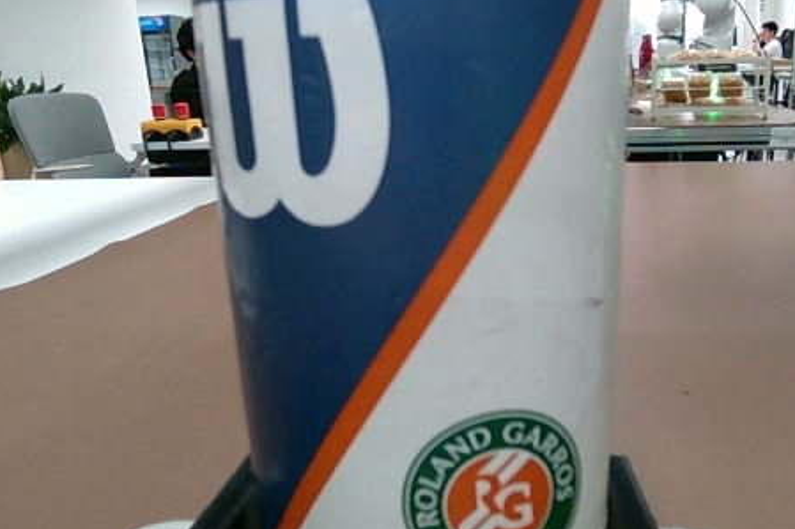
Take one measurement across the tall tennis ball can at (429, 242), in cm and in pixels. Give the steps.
Real size ~ 6.2 cm
Opposite edges: (227, 242), (617, 242)
Size in the image = 617 - 227 = 390 px
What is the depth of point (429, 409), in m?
0.10
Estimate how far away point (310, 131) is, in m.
0.09
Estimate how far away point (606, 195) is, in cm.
10.6
